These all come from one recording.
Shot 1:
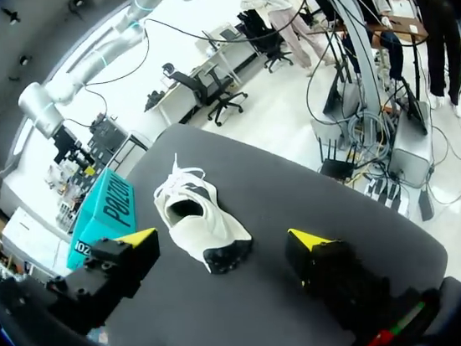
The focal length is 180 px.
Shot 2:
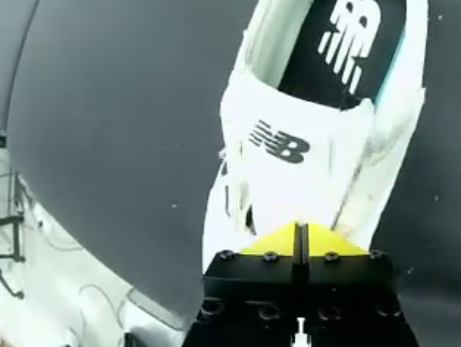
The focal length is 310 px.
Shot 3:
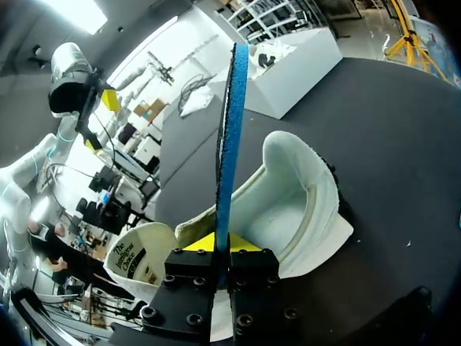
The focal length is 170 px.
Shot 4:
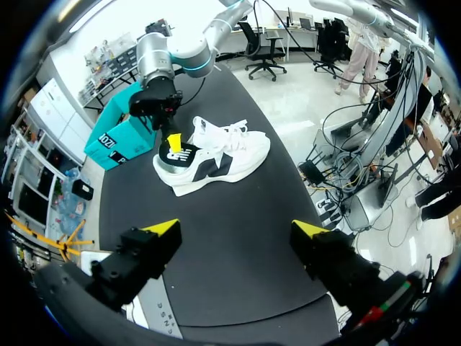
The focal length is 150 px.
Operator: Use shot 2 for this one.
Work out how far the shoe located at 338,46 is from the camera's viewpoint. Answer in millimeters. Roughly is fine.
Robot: 155
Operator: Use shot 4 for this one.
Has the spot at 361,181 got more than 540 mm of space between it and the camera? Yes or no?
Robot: Yes.
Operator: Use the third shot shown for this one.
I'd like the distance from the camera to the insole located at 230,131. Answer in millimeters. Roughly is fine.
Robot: 72
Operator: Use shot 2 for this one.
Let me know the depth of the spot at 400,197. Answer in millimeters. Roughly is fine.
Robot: 190
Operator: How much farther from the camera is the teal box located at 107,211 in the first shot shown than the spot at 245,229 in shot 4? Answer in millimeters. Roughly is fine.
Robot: 106
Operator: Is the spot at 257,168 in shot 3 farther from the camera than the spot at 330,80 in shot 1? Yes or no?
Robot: No.
